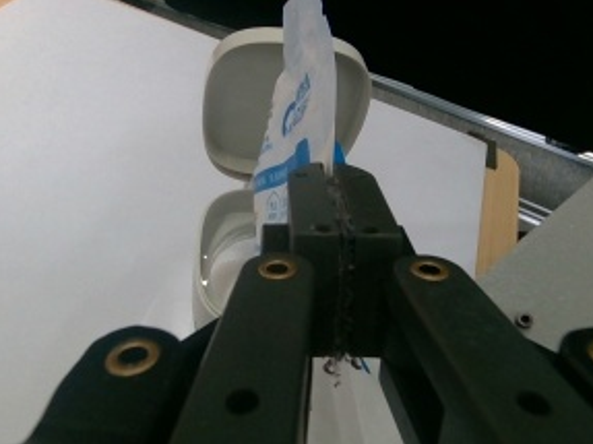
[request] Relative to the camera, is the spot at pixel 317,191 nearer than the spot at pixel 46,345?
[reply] Yes.
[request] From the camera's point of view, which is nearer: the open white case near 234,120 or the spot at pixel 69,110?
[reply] The open white case near 234,120.
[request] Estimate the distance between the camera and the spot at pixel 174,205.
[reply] 34.0 cm.
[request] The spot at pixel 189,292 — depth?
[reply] 30.1 cm.
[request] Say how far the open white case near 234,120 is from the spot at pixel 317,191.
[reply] 11.4 cm.
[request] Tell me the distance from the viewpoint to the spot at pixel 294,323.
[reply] 6.6 cm.
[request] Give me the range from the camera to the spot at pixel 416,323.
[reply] 6.9 cm.
